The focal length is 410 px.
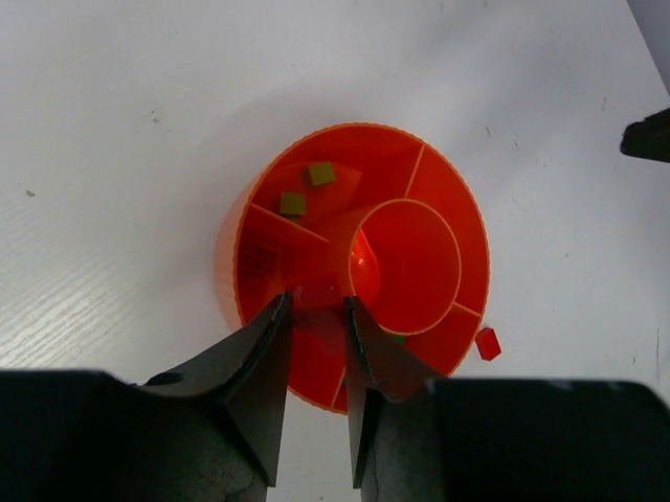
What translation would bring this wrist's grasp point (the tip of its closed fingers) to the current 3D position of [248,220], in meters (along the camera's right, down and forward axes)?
(-0.036, -0.034, 0.052)

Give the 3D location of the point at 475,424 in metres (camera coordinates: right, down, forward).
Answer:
(0.011, 0.013, 0.031)

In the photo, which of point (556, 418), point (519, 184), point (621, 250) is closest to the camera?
point (556, 418)

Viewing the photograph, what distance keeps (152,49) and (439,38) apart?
0.234 metres

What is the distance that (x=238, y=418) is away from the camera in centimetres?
7.2

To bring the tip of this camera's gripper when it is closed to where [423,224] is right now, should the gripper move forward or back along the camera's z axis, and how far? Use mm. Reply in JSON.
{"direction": "forward", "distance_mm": 55}

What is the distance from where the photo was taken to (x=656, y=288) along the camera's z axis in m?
0.471

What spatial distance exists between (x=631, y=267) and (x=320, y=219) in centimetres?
39.3

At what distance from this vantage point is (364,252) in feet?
0.810

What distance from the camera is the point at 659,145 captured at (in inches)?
5.43

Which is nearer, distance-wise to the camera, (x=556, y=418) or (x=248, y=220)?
(x=556, y=418)

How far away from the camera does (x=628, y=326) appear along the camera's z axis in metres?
0.446

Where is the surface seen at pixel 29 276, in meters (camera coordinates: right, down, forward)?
(-0.168, 0.013, 0.224)

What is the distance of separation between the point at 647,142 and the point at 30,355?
0.302 metres

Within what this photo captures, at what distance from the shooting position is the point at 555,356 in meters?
0.396

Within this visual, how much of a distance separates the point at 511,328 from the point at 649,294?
22.1 cm

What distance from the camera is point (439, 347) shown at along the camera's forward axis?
24.4 centimetres

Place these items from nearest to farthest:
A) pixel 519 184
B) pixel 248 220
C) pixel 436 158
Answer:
1. pixel 248 220
2. pixel 436 158
3. pixel 519 184

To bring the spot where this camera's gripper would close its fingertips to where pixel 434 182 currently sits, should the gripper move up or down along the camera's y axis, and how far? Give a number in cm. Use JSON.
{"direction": "up", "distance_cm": 6.0}

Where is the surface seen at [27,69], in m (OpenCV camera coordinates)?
(-0.172, -0.103, 0.227)

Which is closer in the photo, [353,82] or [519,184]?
[353,82]

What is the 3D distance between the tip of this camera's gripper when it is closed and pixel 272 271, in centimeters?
10.7

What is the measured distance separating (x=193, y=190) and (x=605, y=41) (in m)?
0.476

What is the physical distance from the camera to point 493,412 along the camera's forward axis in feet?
0.105

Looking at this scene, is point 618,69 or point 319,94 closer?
point 319,94

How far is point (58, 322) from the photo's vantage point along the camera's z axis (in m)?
0.228

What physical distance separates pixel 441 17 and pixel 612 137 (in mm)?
247
